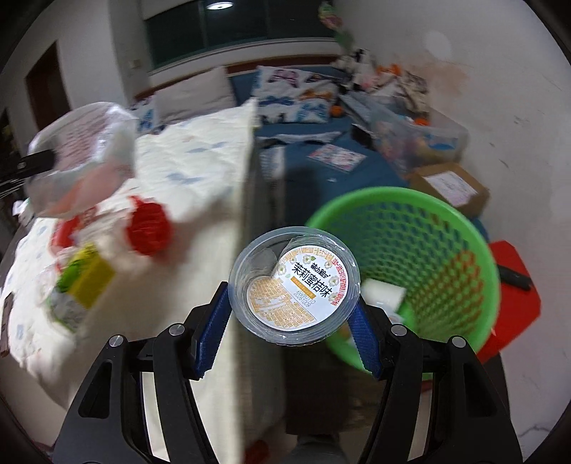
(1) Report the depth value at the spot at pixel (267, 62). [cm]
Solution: Approximately 144.0 centimeters.
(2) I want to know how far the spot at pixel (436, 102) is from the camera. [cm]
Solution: 70.7 centimeters from the camera.
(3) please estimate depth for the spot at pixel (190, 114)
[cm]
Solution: Around 132.2 centimeters.
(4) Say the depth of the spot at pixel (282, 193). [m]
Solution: Maybe 0.784 meters.
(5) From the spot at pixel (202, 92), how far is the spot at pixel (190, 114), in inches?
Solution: Approximately 7.4 inches.
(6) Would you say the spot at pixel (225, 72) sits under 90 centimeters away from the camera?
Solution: No.
